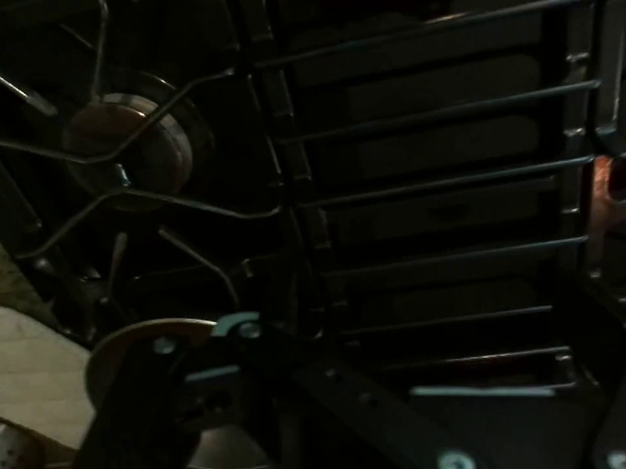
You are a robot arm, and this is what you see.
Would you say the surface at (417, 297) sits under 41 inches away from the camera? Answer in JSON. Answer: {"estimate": true}
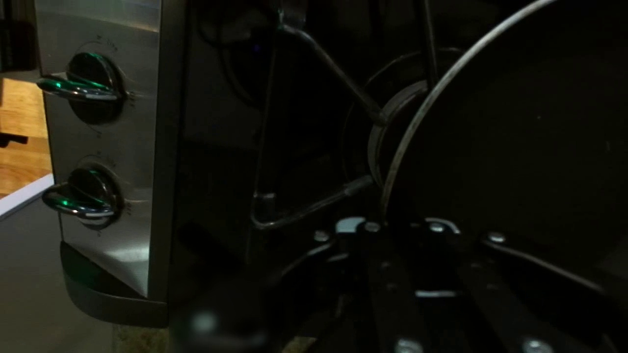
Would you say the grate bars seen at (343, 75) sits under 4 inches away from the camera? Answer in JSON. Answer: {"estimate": false}
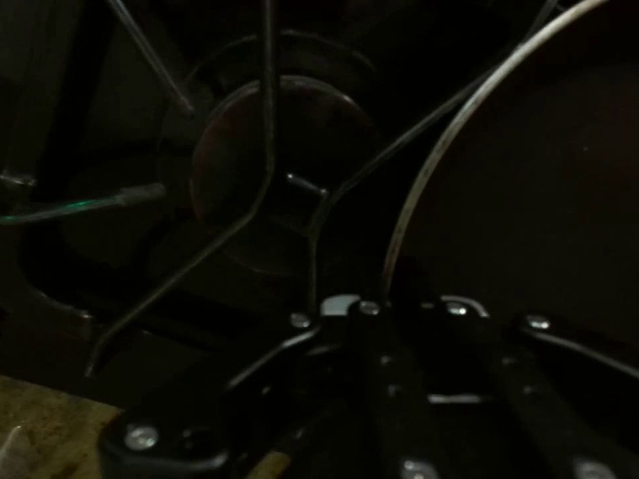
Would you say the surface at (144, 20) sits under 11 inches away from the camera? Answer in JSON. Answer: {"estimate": true}
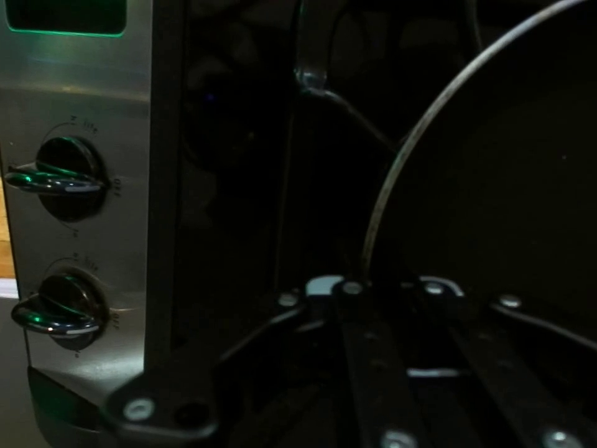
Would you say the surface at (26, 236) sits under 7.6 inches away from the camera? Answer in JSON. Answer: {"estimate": false}
